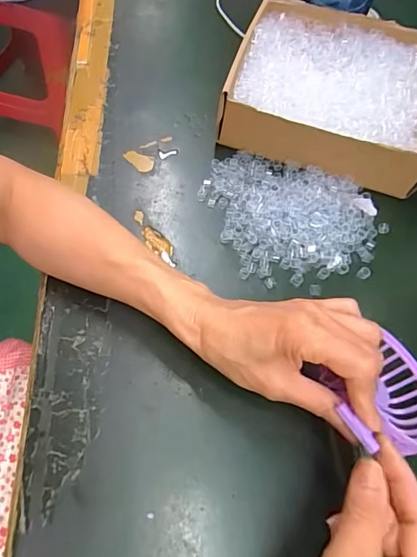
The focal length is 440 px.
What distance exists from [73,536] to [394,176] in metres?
0.397

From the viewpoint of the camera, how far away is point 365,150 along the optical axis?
422 mm

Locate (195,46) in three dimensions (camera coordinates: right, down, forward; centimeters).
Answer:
(-1.7, -31.2, 54.8)

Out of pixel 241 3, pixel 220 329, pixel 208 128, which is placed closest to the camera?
pixel 220 329

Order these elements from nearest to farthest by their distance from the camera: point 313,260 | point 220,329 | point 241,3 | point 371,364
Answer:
point 371,364
point 220,329
point 313,260
point 241,3

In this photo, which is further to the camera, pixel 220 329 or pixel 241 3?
pixel 241 3

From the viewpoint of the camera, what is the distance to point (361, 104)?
44.3 cm

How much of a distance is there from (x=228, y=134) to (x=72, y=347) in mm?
265

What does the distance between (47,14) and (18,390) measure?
0.921 m

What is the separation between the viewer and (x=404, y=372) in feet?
1.251

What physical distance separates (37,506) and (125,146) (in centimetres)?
32.6

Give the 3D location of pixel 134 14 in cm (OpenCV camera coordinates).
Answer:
(-10.5, -37.8, 56.6)

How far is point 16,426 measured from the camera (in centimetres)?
38.1

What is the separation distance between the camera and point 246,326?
0.311m

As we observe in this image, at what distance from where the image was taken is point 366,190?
0.465 m

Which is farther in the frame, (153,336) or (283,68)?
(283,68)

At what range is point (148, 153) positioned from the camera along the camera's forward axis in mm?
458

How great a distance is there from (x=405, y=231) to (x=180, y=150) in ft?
0.772

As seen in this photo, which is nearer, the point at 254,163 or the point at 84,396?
the point at 84,396

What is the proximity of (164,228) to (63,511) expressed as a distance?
0.233m

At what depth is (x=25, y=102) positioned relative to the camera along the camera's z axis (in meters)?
1.141

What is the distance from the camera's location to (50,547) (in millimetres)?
314

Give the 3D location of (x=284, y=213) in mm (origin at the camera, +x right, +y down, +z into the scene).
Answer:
(69, -67, 428)
